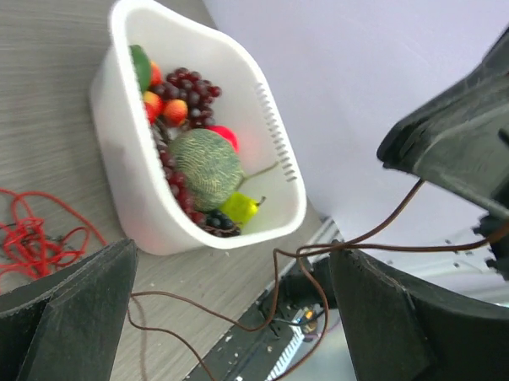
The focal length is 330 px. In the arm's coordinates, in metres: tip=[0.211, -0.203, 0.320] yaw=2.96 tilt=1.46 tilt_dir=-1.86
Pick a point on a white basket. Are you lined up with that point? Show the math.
White basket: pixel (174, 41)
Going straight down, the gripper lands at: (232, 244)
Gap right in the picture ≈ 0.046 m, ignoring height (the point only appears left of the landing spot because of the viewpoint)
Gap up in the picture ≈ 0.407 m
Picture right, in the arm's axes = (cos(yaw), sin(yaw)) = (cos(2.96), sin(2.96)) = (-0.984, 0.181)
Picture up, in the arm's axes = (-sin(yaw), cos(yaw)) = (-0.181, -0.984)
Move = gap right * picture right + gap up * picture up = 0.046 * (-0.984, 0.181) + 0.407 * (-0.181, -0.984) = (-0.119, -0.392) m
Target = tip + move = (0.211, -0.203) + (-0.119, -0.392) = (0.092, -0.595) m
Distance to move = sqrt((-0.119)^2 + (-0.392)^2) = 0.410 m
Lined up (within 0.02 m)? 0.410 >= 0.02, so no
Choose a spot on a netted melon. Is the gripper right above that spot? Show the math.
Netted melon: pixel (209, 163)
Going straight down, the gripper lands at: (232, 244)
Gap right in the picture ≈ 0.123 m, ignoring height (the point only appears left of the landing spot because of the viewpoint)
Gap up in the picture ≈ 0.214 m
Picture right, in the arm's axes = (cos(yaw), sin(yaw)) = (cos(2.96), sin(2.96)) = (-0.984, 0.181)
Picture up, in the arm's axes = (-sin(yaw), cos(yaw)) = (-0.181, -0.984)
Move = gap right * picture right + gap up * picture up = 0.123 * (-0.984, 0.181) + 0.214 * (-0.181, -0.984) = (-0.160, -0.188) m
Target = tip + move = (0.211, -0.203) + (-0.160, -0.188) = (0.051, -0.391) m
Distance to move = sqrt((-0.160)^2 + (-0.188)^2) = 0.247 m
Lined up (within 0.02 m)? 0.247 >= 0.02, so no
